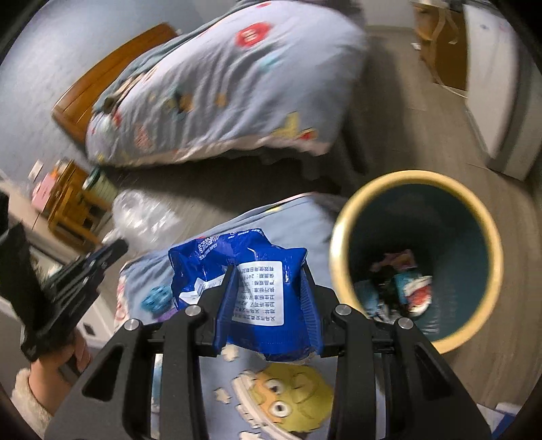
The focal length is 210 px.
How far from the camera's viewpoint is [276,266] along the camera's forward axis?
0.388ft

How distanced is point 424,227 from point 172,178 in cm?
109.2

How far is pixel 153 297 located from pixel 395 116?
1.00 meters

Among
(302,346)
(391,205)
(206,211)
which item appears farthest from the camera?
(206,211)

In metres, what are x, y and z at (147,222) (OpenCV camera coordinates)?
(-0.123, 0.000, 0.187)

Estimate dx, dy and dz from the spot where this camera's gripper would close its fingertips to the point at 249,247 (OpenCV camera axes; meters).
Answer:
(-0.013, -0.020, 0.009)

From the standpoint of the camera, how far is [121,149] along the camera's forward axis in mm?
900

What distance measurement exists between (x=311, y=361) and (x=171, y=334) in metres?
0.23

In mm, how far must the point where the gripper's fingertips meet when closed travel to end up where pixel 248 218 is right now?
239

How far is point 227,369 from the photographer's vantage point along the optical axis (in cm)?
25.2

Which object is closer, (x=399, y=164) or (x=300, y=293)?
(x=300, y=293)

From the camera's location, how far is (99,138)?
101.8 cm

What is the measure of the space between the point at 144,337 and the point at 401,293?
459mm

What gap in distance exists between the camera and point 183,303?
6.34 inches

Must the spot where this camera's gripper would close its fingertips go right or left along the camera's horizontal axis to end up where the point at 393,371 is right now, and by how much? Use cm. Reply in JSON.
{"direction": "right", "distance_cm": 4.4}

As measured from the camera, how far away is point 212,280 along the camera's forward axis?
0.15 metres

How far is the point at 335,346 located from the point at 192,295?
0.13m

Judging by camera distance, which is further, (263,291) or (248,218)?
(248,218)

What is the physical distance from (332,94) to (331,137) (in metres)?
0.06

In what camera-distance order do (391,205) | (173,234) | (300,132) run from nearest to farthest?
1. (173,234)
2. (300,132)
3. (391,205)

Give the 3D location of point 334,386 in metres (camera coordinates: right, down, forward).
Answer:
(0.081, 0.202, 0.188)

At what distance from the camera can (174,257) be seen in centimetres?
17.5

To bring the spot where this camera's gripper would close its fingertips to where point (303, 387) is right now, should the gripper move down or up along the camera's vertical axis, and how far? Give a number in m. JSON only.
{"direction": "down", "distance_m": 0.178}

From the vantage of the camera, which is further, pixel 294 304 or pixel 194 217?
pixel 194 217

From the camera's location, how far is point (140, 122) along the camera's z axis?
0.65 metres

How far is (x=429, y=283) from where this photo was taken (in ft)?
1.12

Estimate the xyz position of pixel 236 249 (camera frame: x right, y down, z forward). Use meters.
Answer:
(-0.022, 0.019, 0.145)
